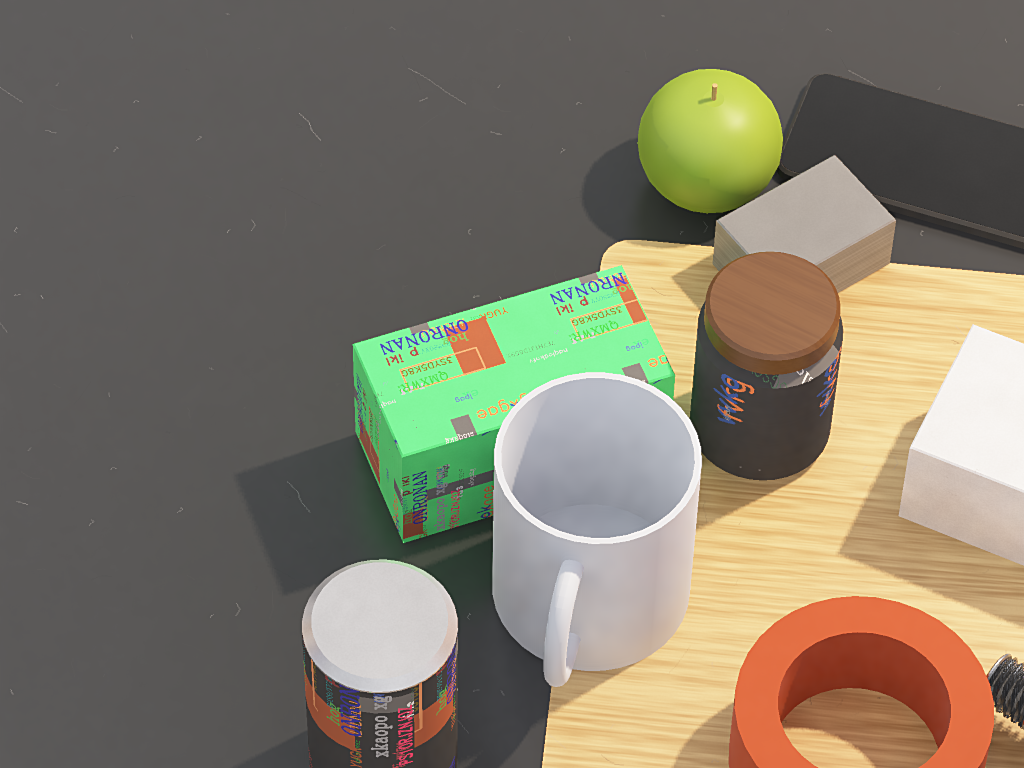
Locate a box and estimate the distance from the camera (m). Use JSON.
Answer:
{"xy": [475, 380], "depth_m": 1.850}

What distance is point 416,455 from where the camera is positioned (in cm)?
182.9

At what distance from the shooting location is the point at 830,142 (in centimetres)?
201.6

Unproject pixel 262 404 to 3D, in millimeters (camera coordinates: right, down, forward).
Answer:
(-119, 10, 1931)

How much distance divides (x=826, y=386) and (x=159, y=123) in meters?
0.385

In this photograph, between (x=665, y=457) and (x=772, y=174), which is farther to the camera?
(x=772, y=174)

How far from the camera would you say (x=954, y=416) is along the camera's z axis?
1.859 m

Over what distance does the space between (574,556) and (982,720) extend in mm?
193

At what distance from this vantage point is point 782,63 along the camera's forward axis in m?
2.056

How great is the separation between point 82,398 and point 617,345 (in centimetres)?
26.3

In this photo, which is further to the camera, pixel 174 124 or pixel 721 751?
pixel 174 124

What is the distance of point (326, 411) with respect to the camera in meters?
1.929

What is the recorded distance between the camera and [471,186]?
2008mm

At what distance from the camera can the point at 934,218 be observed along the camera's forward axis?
1993mm

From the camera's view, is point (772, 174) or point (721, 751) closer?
point (721, 751)

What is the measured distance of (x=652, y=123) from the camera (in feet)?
6.451

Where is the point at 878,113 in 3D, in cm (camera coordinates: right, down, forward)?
(18.3, -13.5, 202.7)

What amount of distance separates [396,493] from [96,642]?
153 millimetres
